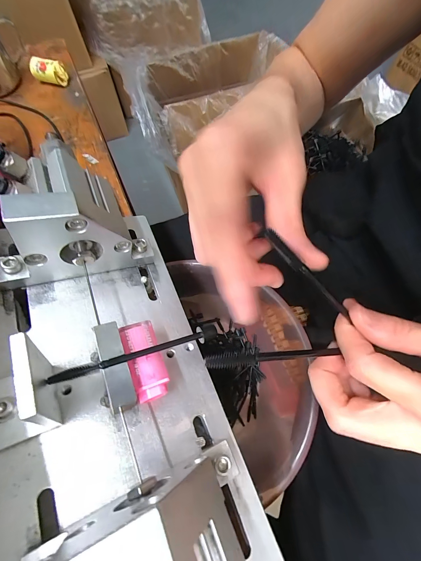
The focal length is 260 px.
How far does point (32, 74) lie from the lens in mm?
347

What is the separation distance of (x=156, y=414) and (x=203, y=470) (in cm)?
5.6

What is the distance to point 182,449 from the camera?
0.17 meters

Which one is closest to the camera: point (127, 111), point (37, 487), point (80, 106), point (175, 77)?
point (37, 487)

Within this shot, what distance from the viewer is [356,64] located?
244mm

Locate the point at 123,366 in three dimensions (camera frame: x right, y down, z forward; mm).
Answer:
(-51, 50, 151)

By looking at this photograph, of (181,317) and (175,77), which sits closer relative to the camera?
(181,317)

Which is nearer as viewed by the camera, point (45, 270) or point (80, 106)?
point (45, 270)

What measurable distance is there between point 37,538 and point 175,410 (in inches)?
3.43

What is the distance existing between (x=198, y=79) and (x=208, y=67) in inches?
2.12

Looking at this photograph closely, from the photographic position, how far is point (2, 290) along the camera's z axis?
182 millimetres

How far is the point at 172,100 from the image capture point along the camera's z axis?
40.11 inches

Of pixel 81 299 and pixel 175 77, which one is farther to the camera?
pixel 175 77

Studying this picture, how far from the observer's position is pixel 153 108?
73.5 cm

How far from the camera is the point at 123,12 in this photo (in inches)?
39.35

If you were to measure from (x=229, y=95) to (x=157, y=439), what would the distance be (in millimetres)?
883

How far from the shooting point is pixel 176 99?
1.02 m

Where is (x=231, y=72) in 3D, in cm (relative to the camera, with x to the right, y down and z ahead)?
(7.8, -78.2, 98.2)

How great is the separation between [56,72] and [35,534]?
463 millimetres

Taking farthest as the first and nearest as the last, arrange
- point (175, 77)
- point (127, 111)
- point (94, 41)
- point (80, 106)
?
point (127, 111), point (94, 41), point (175, 77), point (80, 106)

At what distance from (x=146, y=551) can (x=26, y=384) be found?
0.08 meters

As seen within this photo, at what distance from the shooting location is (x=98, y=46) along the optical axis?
3.587 ft

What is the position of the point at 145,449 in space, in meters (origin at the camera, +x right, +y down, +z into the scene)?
(-0.040, 0.103, 0.159)
